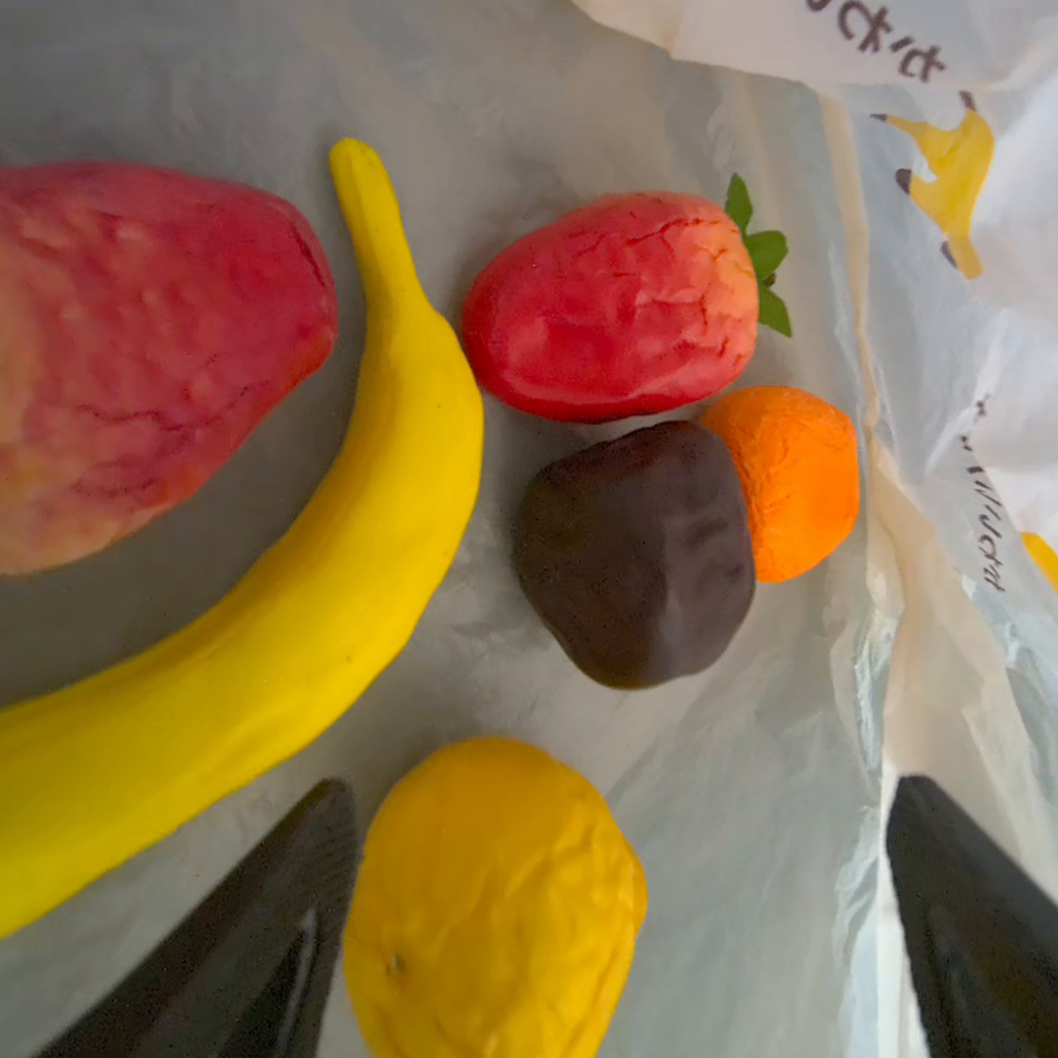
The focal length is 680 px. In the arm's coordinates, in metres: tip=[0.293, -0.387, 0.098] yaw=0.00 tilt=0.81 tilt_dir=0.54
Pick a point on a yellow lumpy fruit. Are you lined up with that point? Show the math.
Yellow lumpy fruit: at (491, 902)
Going straight down, the gripper lands at: (384, 659)
Error right in the picture ≈ 0.000 m
Error up in the picture ≈ -0.029 m
Picture right, in the arm's axes = (cos(yaw), sin(yaw)) = (cos(0.00), sin(0.00)) = (1.000, 0.000)
Picture up, in the arm's axes = (-sin(yaw), cos(yaw)) = (0.000, 1.000)
Move = error right * picture right + error up * picture up = 0.000 * (1.000, 0.000) + (-0.029) * (0.000, 1.000) = (0.000, -0.029) m
Target = tip + move = (0.293, -0.387) + (0.000, -0.029) = (0.293, -0.416) m
Length of the move = sqrt(0.000^2 + (-0.029)^2) = 0.029 m
Lined up (within 0.02 m)? 0.029 >= 0.02, so no
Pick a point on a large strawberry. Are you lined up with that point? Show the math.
Large strawberry: at (2, 363)
Going straight down, the gripper lands at: (384, 659)
Error right in the picture ≈ -0.061 m
Error up in the picture ≈ 0.061 m
Picture right, in the arm's axes = (cos(yaw), sin(yaw)) = (cos(0.00), sin(0.00)) = (1.000, 0.000)
Picture up, in the arm's axes = (-sin(yaw), cos(yaw)) = (0.000, 1.000)
Move = error right * picture right + error up * picture up = -0.061 * (1.000, 0.000) + 0.061 * (0.000, 1.000) = (-0.061, 0.061) m
Target = tip + move = (0.293, -0.387) + (-0.061, 0.061) = (0.232, -0.326) m
Length of the move = sqrt((-0.061)^2 + 0.061^2) = 0.086 m
Lined up (within 0.02 m)? 0.086 >= 0.02, so no
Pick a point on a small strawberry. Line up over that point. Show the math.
Small strawberry: at (618, 307)
Going straight down, the gripper lands at: (384, 659)
Error right in the picture ≈ 0.039 m
Error up in the picture ≈ 0.074 m
Picture right, in the arm's axes = (cos(yaw), sin(yaw)) = (cos(0.00), sin(0.00)) = (1.000, 0.000)
Picture up, in the arm's axes = (-sin(yaw), cos(yaw)) = (0.000, 1.000)
Move = error right * picture right + error up * picture up = 0.039 * (1.000, 0.000) + 0.074 * (0.000, 1.000) = (0.039, 0.074) m
Target = tip + move = (0.293, -0.387) + (0.039, 0.074) = (0.332, -0.313) m
Length of the move = sqrt(0.039^2 + 0.074^2) = 0.084 m
Already lined up (within 0.02 m)? 0.084 >= 0.02, so no
